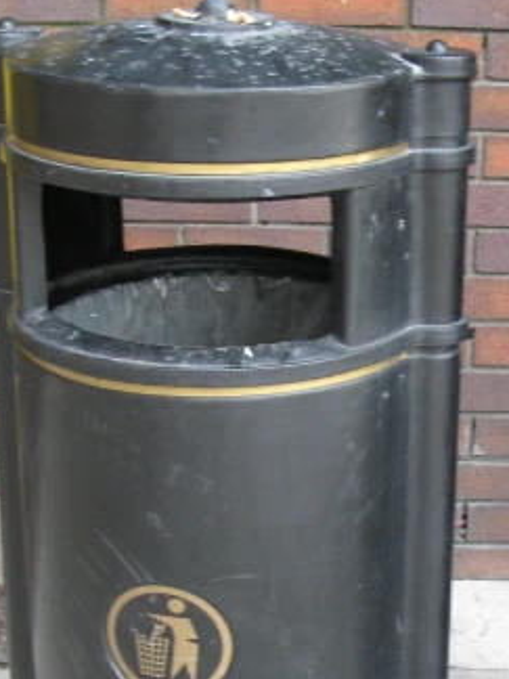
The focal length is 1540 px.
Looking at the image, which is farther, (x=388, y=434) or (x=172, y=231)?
(x=172, y=231)

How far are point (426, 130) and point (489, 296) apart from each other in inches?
44.7

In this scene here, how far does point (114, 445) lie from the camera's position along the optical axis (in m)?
2.16

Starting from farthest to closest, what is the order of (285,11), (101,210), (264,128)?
(285,11) > (101,210) > (264,128)

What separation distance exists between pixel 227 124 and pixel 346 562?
0.67m

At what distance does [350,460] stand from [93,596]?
438 millimetres

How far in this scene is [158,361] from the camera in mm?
2111

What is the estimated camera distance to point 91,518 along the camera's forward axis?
224 cm

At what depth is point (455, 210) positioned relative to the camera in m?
2.24

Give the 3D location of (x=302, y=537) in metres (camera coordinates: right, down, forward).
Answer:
(0.07, 0.28, 2.19)

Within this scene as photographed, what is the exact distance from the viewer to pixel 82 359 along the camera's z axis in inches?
84.6

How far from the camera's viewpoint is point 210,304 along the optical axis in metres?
2.56

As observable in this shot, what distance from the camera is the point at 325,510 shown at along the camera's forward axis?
7.21 feet

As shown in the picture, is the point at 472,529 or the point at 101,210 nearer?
the point at 101,210

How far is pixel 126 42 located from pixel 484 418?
1.50 m

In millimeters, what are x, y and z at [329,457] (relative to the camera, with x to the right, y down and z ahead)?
(107, 168, 2171)

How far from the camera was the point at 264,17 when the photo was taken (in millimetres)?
2282

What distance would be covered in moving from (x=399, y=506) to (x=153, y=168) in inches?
26.1

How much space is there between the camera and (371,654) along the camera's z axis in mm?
2346

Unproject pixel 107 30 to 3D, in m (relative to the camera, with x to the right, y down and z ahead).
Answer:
(-0.21, -0.44, 2.25)

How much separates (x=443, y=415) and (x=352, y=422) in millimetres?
219

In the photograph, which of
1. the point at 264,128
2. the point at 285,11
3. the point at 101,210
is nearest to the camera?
the point at 264,128

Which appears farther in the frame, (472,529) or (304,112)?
(472,529)
